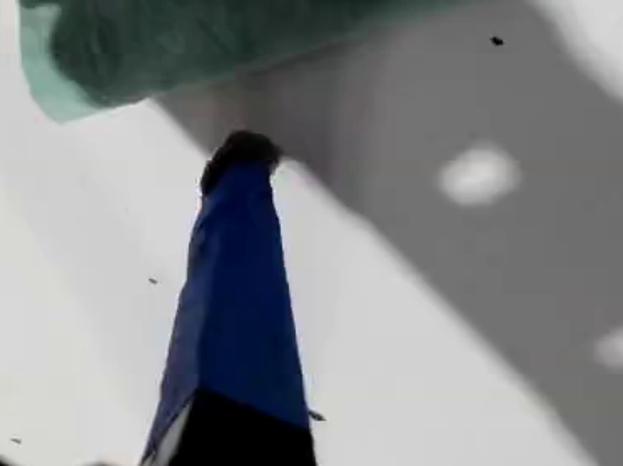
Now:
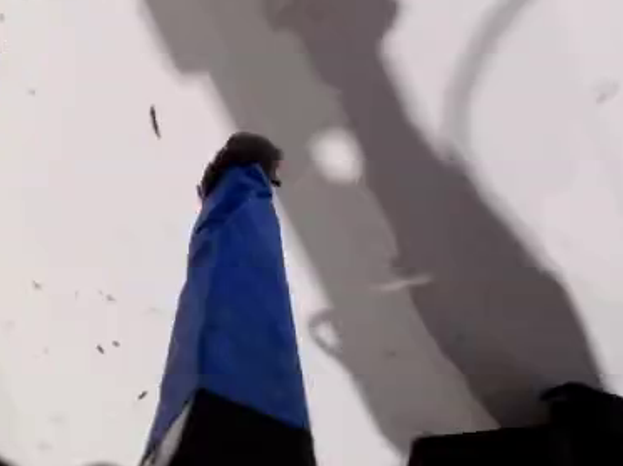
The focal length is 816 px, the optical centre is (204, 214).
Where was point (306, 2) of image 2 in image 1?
out of view
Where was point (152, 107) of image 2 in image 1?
out of view
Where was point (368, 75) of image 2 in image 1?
out of view
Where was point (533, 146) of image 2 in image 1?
out of view
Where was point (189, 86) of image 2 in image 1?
out of view
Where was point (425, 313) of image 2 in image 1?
out of view
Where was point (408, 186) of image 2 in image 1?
out of view
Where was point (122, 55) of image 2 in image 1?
out of view
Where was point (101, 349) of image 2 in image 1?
out of view
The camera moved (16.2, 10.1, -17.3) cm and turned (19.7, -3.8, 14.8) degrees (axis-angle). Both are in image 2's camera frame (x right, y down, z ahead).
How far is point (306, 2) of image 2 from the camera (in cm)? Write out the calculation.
In image 1: out of view, so can't triangulate
Depth by eye ≈ 23.0 cm
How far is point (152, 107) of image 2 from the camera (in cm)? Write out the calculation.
In image 1: out of view, so can't triangulate
Depth by eye ≈ 26.6 cm
